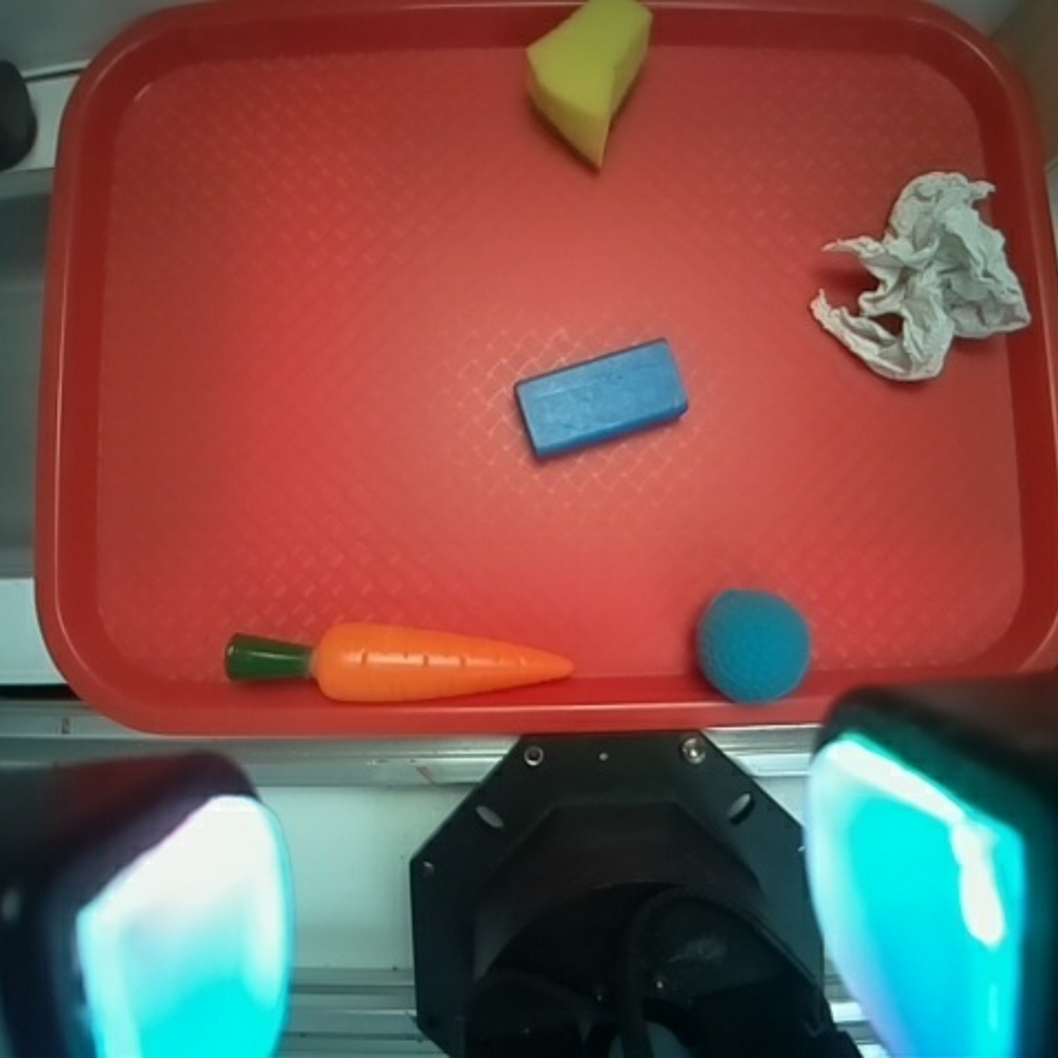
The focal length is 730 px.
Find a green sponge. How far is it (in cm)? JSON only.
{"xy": [591, 73], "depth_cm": 27.0}
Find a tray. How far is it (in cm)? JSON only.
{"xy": [327, 333], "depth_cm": 28.5}
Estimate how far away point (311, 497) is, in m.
0.281
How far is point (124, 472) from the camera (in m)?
0.278
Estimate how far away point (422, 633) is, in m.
0.261
